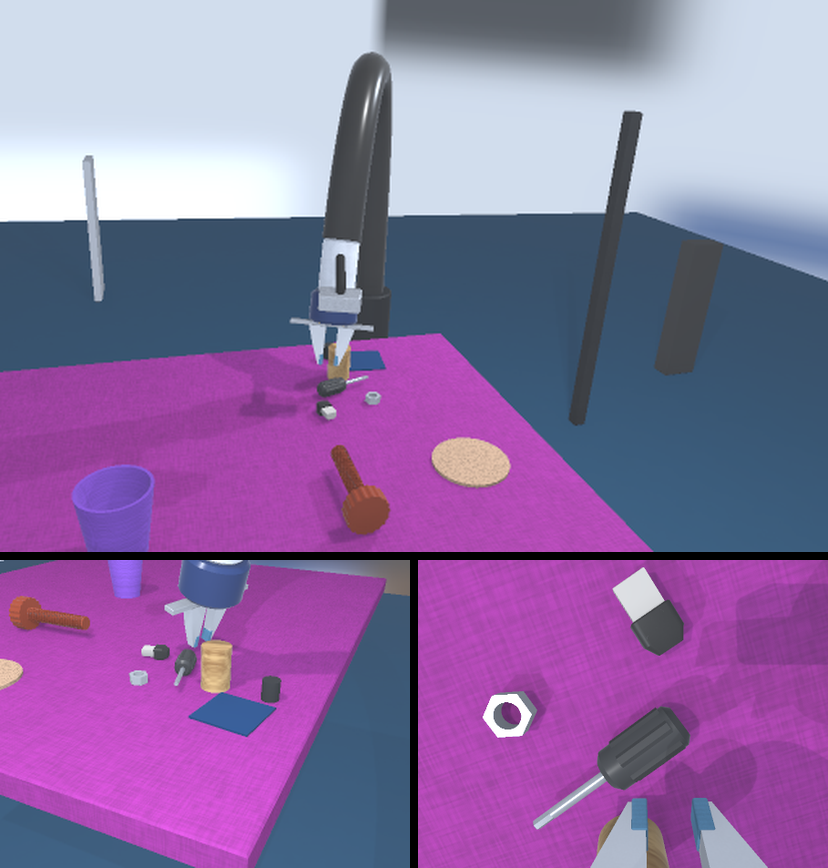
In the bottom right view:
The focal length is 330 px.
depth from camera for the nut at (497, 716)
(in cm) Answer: 15.1 cm
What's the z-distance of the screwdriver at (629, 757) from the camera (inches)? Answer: 5.4 in
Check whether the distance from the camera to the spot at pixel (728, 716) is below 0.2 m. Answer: yes
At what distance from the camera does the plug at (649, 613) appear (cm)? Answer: 13.2 cm
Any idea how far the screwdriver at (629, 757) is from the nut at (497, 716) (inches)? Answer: 2.6 in
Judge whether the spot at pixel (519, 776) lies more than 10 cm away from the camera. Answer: yes
